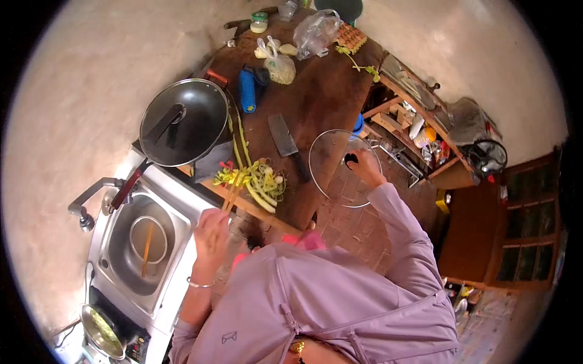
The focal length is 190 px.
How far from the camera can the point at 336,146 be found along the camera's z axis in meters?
0.70

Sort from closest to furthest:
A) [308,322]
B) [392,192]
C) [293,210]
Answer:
[308,322] → [392,192] → [293,210]

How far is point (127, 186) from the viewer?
1.408 ft

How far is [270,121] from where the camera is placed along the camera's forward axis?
67.1 cm

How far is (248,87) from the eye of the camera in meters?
0.62

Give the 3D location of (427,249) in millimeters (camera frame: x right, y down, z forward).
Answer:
(250, 118, 255)

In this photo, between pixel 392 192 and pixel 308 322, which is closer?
pixel 308 322

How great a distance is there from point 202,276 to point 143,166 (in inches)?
16.34

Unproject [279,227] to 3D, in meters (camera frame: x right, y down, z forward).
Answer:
(-0.031, 0.145, 0.619)

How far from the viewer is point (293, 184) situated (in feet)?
2.15

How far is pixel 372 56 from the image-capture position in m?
0.92

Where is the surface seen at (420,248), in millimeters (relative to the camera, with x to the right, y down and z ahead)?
(235, 114, 261)

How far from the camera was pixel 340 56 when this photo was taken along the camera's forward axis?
83.1 cm

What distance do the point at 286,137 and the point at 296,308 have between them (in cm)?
56.3

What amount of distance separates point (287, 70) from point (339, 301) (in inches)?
30.79

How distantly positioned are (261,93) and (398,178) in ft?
5.25

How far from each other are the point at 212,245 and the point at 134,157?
0.56 metres

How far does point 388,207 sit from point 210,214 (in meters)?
0.36

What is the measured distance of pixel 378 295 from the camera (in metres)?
0.21

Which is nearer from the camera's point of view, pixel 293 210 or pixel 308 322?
pixel 308 322

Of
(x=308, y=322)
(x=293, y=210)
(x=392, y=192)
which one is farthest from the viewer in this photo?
(x=293, y=210)

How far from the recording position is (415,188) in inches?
66.50
